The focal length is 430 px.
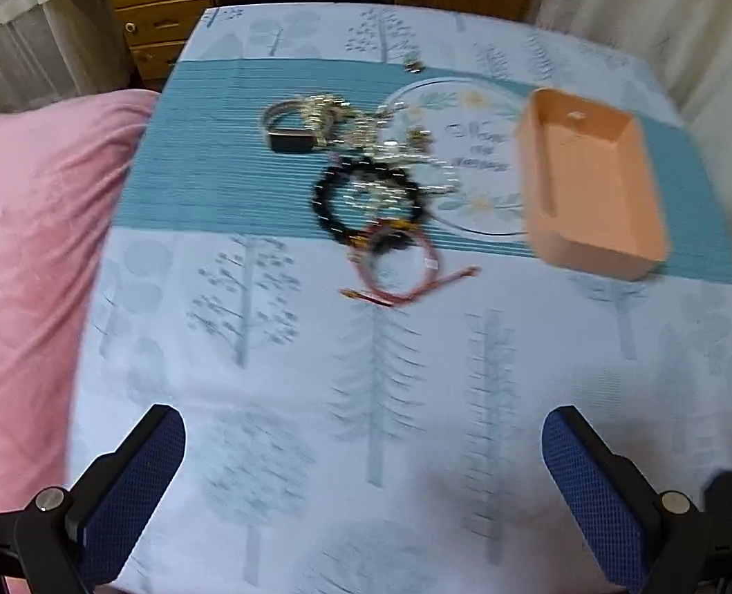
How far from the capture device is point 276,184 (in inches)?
13.89

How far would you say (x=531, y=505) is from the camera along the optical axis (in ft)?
0.878

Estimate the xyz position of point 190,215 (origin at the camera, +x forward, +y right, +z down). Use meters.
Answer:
(0.338, -0.150, -0.069)

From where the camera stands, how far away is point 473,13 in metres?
0.919

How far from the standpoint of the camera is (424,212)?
1.146 ft

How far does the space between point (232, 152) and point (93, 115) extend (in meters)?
0.388

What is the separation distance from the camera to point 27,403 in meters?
0.389

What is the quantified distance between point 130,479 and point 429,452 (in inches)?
9.19

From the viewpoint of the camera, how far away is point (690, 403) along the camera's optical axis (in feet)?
0.978

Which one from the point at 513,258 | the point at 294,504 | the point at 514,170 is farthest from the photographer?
the point at 514,170

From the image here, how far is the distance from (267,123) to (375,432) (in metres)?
0.281

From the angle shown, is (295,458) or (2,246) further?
(2,246)

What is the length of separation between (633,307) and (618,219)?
0.297 ft

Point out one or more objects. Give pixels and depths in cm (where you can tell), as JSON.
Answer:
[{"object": "black bead bracelet", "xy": [368, 198]}, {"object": "tabletop", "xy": [251, 442], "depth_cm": 27.7}, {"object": "red cord bracelet", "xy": [402, 269]}]

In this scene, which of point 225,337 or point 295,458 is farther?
point 225,337

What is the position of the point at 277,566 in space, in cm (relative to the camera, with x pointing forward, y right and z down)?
(24.5, -6.0, 18.6)

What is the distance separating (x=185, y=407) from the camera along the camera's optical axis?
282 millimetres

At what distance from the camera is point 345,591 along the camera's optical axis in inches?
9.50
